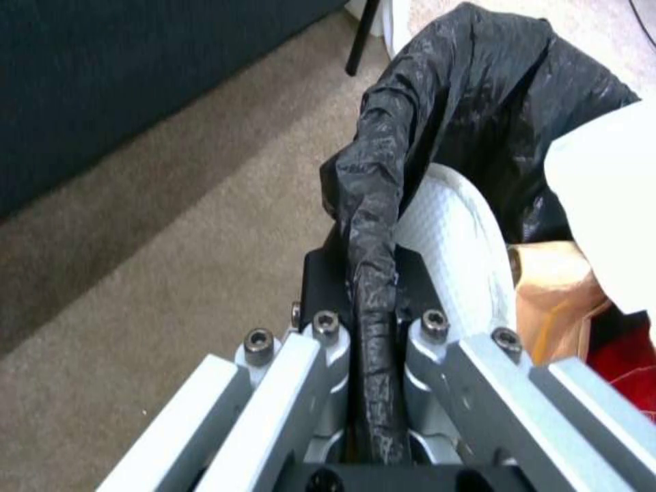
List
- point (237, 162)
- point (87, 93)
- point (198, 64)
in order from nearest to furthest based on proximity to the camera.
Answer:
point (87, 93), point (198, 64), point (237, 162)

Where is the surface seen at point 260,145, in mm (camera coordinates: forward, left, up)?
(591, 117, 131)

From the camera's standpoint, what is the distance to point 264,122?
24.10 inches

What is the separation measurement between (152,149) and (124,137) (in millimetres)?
229

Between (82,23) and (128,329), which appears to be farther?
(128,329)

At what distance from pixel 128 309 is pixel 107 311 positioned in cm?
2.3

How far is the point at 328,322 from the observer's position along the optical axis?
9.9 centimetres

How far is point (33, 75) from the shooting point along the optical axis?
223mm

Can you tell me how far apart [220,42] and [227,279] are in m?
0.248

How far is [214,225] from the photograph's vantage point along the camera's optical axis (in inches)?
20.24

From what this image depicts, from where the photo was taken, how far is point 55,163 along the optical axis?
10.70 inches

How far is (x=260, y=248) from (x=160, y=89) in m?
0.245

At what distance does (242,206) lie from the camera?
1.772 feet

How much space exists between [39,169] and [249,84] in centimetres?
42.0

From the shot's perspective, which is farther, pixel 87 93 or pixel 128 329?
pixel 128 329

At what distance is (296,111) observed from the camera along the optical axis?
64.6cm

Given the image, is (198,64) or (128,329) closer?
(198,64)

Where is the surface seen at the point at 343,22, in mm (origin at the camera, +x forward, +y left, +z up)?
(780, -39, 391)

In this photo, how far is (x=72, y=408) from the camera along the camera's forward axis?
0.384 meters

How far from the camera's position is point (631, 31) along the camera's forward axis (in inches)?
49.93

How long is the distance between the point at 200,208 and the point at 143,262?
0.329 feet

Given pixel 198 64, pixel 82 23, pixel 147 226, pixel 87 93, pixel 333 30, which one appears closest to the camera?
pixel 82 23

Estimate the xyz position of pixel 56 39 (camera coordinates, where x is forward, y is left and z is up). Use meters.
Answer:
(0.222, 0.180, 0.103)
